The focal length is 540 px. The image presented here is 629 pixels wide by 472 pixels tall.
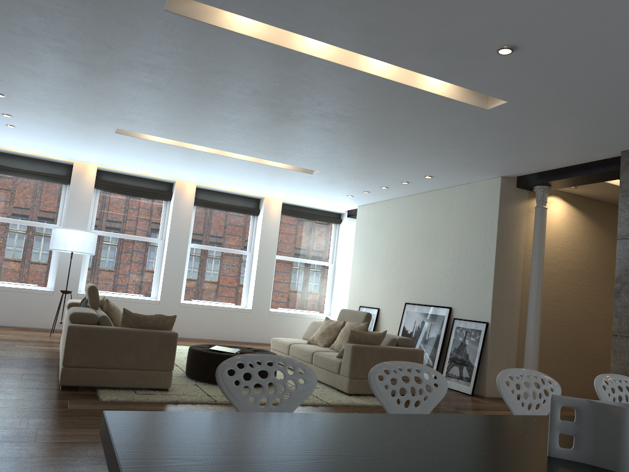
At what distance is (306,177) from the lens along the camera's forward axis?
8.95m

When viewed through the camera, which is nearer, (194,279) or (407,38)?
(407,38)

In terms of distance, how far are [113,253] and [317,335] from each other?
478 cm

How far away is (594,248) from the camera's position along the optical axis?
824 cm

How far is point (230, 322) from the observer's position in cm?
1091

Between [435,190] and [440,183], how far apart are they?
51cm

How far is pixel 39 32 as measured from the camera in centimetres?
451

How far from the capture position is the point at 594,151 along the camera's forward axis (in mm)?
6010

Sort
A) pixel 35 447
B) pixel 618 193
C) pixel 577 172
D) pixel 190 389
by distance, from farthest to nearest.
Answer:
1. pixel 618 193
2. pixel 577 172
3. pixel 190 389
4. pixel 35 447

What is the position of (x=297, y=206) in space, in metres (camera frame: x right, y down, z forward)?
(-0.37, -0.65, 11.98)

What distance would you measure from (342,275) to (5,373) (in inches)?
299

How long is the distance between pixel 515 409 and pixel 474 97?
324cm

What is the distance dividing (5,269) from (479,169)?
26.7ft

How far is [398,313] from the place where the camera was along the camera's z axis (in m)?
9.30

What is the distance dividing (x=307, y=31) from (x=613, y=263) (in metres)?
6.70

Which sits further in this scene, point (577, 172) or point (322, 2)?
point (577, 172)

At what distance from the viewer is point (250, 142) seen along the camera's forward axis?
7179 mm

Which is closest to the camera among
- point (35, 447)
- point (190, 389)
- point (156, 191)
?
point (35, 447)

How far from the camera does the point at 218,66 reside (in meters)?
4.81

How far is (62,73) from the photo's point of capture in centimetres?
539

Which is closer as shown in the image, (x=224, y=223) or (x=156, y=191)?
(x=156, y=191)

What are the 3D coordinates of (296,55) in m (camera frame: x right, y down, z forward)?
(-0.15, -1.46, 4.40)

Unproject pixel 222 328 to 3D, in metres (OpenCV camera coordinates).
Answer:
(-1.83, 1.84, 10.84)
